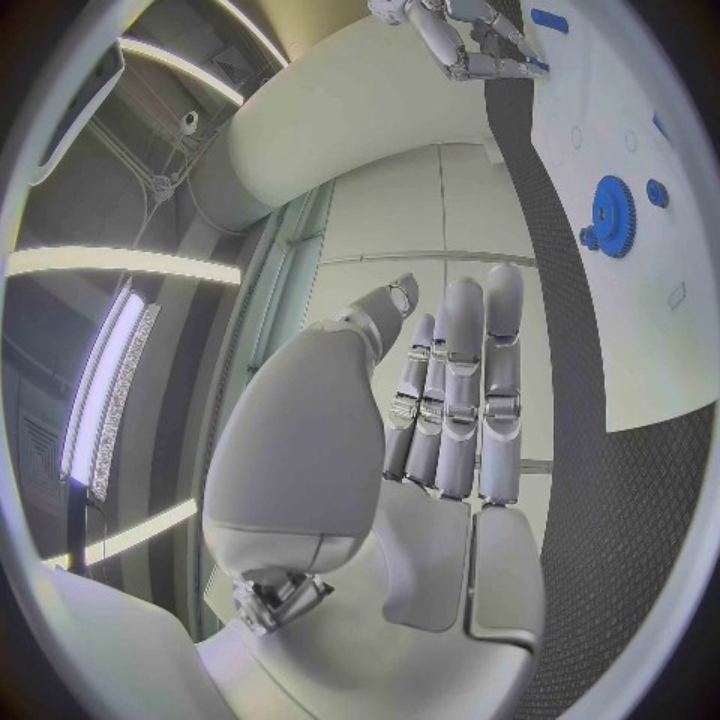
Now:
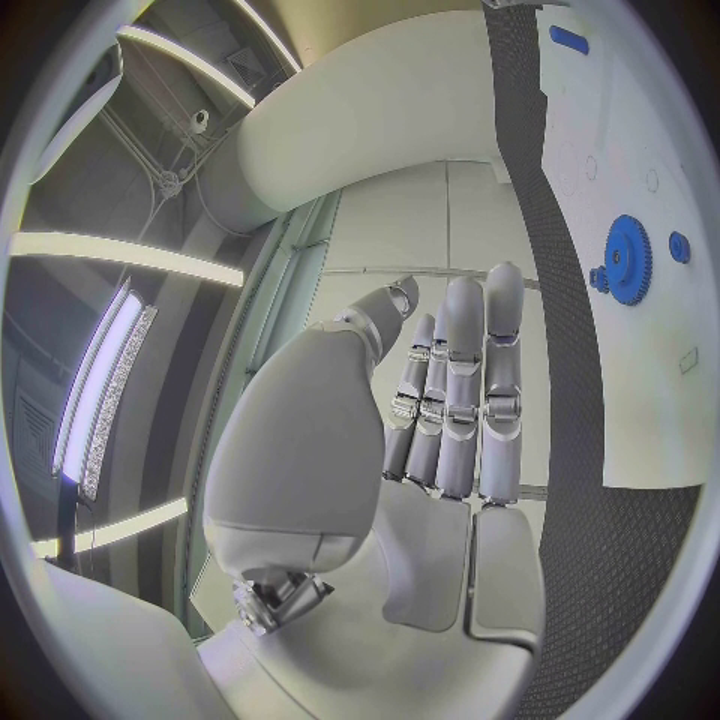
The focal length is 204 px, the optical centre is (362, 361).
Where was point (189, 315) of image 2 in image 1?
[188, 317]
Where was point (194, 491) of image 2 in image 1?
[202, 492]
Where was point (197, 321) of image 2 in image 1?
[196, 323]
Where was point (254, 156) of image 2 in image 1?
[245, 153]
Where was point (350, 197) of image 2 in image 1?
[343, 187]
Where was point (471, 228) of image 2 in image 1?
[466, 210]
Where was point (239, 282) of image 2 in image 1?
[236, 280]
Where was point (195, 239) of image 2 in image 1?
[190, 240]
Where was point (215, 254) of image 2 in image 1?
[211, 254]
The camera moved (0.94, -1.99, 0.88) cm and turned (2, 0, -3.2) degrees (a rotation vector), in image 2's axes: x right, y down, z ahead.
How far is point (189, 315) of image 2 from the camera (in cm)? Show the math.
Same point in image 1: (188, 317)
Lens distortion: too large to triangulate
Depth ≈ 136.0 cm
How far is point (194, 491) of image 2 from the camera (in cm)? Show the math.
Same point in image 1: (202, 492)
Lens distortion: too large to triangulate
Depth ≈ 112.8 cm
